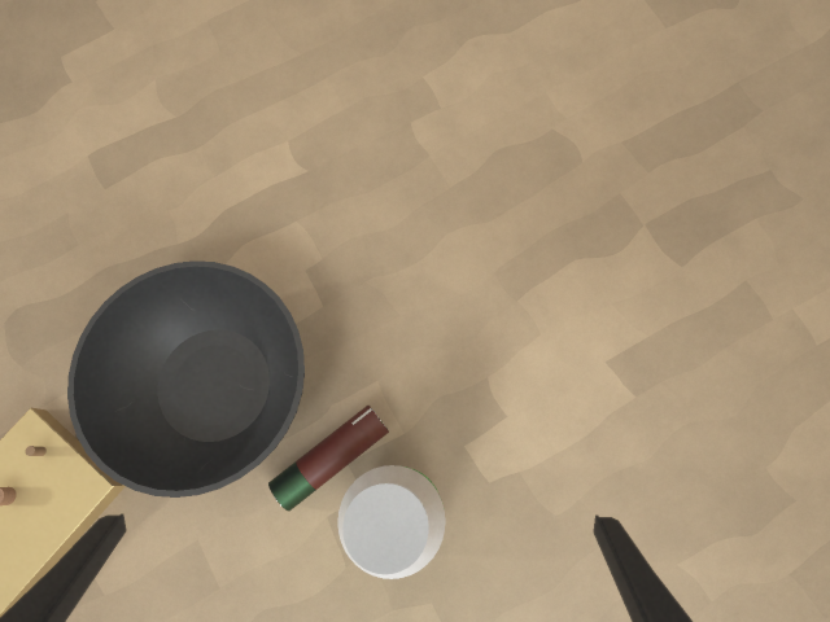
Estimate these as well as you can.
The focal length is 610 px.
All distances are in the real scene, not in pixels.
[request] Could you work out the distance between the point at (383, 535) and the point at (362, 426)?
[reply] 103 mm
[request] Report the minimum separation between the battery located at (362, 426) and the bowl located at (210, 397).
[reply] 15 mm
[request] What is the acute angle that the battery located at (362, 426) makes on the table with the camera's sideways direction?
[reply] 38°
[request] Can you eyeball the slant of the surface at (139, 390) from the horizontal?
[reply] 43°
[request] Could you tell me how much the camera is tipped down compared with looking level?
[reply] 75°
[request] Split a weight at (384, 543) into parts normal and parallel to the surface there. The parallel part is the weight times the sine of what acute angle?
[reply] 0°
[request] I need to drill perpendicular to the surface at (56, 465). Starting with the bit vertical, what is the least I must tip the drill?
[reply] 0°
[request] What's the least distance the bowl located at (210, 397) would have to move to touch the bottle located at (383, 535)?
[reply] 42 mm
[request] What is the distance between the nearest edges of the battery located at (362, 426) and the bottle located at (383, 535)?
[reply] 13 mm
